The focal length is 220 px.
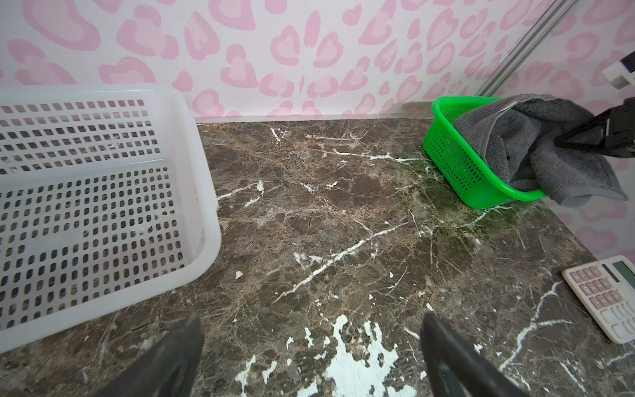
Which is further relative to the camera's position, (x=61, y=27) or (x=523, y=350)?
(x=523, y=350)

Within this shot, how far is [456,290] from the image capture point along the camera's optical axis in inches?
14.71

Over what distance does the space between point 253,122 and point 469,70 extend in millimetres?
597

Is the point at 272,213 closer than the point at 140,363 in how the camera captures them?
No

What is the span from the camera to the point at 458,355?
0.072m

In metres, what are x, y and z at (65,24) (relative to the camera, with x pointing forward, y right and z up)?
(0.283, -0.336, 0.218)

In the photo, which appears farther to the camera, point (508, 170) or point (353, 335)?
point (508, 170)

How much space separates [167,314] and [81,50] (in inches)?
14.60

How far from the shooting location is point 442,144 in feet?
1.630

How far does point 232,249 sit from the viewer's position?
0.312 meters

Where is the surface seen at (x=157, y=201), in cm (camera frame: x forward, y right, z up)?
(31.2, -23.0, -0.4)

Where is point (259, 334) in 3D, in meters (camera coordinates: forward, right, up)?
(0.267, -0.070, -0.153)

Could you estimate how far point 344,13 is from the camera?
15.83 inches

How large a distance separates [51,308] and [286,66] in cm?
46.4

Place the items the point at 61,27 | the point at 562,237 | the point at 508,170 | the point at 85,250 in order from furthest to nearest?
the point at 562,237 → the point at 508,170 → the point at 61,27 → the point at 85,250

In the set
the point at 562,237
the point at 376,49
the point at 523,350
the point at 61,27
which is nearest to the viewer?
the point at 61,27

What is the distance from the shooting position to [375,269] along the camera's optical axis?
354 millimetres

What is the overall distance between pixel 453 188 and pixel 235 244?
46.1 cm

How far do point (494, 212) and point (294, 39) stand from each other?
21.02 inches

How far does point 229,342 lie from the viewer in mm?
255

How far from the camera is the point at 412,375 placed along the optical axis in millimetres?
289

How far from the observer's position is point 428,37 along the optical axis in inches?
19.71

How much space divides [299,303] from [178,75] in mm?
405
